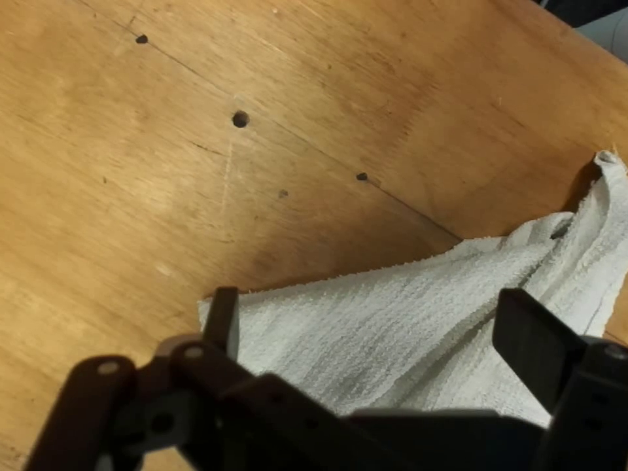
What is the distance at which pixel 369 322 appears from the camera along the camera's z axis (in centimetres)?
25.8

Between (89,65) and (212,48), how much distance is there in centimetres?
6.9

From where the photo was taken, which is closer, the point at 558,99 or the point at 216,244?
the point at 216,244

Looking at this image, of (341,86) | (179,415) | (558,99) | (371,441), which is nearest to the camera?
(371,441)

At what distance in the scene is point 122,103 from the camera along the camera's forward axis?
0.862ft

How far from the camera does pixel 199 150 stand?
0.270 meters

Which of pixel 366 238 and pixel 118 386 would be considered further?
pixel 366 238

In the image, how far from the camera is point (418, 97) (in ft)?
0.948

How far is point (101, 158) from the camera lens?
0.858 ft

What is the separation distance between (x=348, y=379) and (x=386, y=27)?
202 millimetres

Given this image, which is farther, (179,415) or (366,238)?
(366,238)

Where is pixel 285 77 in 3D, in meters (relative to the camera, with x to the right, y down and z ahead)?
(-0.017, -0.091, 0.277)

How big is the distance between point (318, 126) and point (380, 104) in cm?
3.9

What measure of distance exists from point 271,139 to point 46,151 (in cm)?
12.6

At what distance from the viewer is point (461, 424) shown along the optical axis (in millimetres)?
96

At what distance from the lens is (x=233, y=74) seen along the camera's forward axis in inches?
10.71

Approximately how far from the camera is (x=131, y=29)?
263mm

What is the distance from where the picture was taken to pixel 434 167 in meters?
0.291

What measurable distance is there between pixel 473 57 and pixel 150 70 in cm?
18.9

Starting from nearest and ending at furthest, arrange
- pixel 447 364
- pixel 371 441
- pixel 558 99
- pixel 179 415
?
pixel 371 441 < pixel 179 415 < pixel 447 364 < pixel 558 99

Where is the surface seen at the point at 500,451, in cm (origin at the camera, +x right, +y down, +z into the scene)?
(3.3, 3.9, 8.9)

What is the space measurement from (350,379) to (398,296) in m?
0.052

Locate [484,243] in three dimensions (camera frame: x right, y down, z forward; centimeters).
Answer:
(9.9, 0.4, 29.0)
